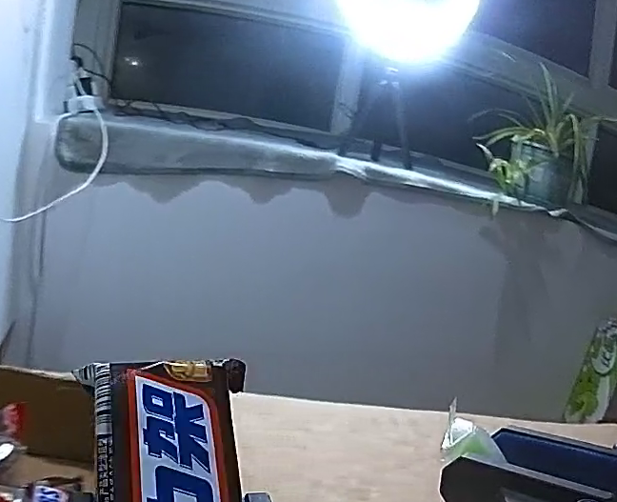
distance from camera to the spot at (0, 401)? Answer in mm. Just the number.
335

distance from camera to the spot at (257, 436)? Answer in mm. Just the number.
446

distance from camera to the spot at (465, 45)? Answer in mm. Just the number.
1688

